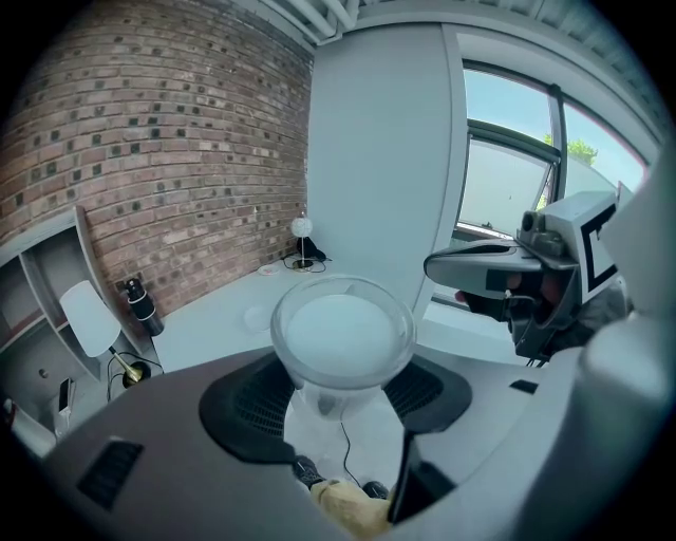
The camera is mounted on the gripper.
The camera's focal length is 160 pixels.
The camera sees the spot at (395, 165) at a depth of 0.887 metres.
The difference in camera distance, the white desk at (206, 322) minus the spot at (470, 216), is -0.600 metres.
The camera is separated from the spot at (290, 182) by 1.066 metres.
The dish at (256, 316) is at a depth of 0.641 metres.
